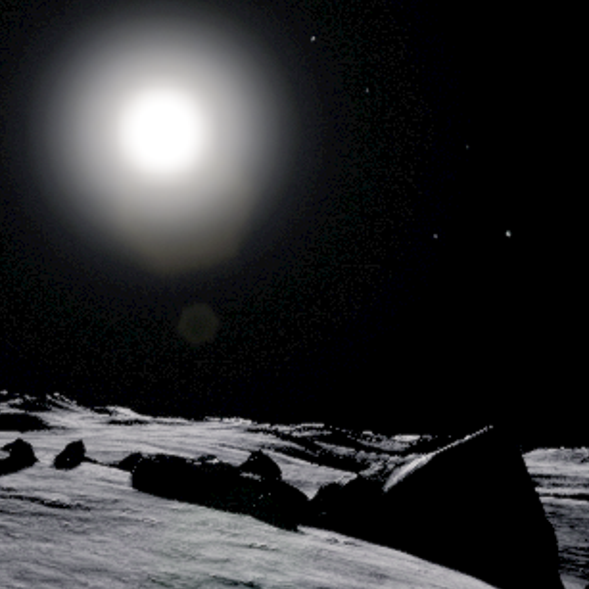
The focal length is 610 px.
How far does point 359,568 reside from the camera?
18.1 m

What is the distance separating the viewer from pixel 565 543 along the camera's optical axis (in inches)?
2144

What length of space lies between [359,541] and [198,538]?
8833 mm

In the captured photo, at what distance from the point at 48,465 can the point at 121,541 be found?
57.9ft

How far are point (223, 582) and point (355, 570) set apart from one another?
5.31m

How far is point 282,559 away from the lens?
17256 mm

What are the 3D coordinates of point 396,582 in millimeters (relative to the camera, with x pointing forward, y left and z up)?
(17336, -2869, -8503)

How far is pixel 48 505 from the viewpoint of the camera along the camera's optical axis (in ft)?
68.6

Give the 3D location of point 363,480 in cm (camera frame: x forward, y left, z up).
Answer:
(3241, -350, -1027)

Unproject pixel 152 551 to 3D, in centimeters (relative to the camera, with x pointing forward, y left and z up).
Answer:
(1605, 402, -738)

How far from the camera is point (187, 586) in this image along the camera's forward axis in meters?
13.2

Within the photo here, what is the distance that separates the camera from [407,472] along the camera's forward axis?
1194 inches

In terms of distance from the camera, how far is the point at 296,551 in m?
18.8

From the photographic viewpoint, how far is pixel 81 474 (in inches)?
1180

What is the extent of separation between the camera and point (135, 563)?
14.6 m
